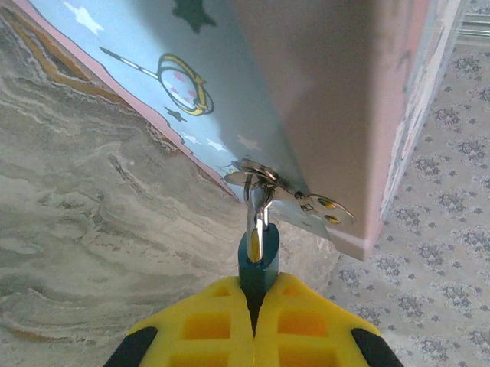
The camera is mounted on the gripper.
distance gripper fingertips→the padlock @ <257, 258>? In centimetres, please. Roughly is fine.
2
